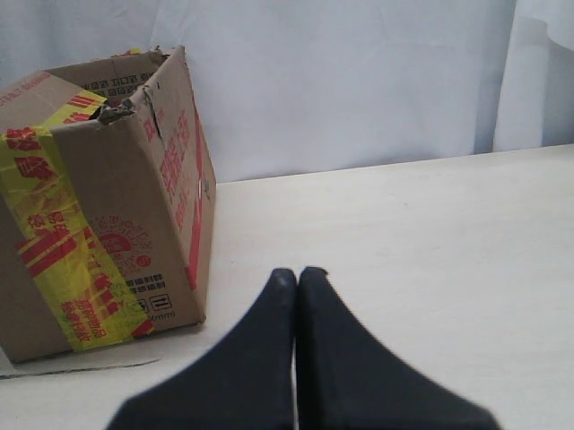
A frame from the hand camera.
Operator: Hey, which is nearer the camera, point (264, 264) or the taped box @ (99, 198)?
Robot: It's the taped box @ (99, 198).
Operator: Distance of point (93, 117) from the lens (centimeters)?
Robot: Looks like 33.5 cm.
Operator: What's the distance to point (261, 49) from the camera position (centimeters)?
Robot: The camera is 60.4 cm from point (261, 49).
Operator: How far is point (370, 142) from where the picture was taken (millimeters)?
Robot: Point (370, 142) sits about 666 mm away.
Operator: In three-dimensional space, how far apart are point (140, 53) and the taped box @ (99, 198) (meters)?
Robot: They're about 0.265 m apart.
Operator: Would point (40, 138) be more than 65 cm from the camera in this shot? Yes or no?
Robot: No
